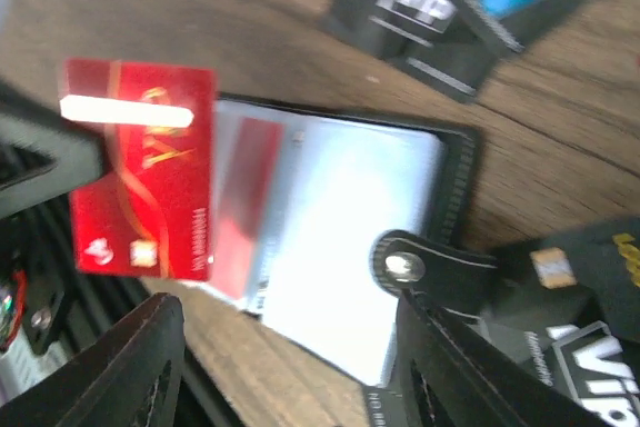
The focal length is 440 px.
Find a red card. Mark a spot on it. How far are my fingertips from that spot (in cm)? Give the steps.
Where the fingertips would meet: at (289, 318), depth ~ 9.5 cm
Red card: at (139, 174), depth ~ 15.8 cm
Forward = object depth - fingertip depth = 15.8 - 9.5 = 6.3 cm
Right of the fingertips ~ -5.4 cm
Down from the fingertips ~ -3.0 cm
Straight-line distance = sqrt(forward**2 + right**2 + down**2) = sqrt(6.3**2 + (-5.4)**2 + (-3.0)**2) = 8.8 cm
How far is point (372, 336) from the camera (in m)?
0.161
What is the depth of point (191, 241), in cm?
16.5
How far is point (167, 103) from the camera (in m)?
0.150
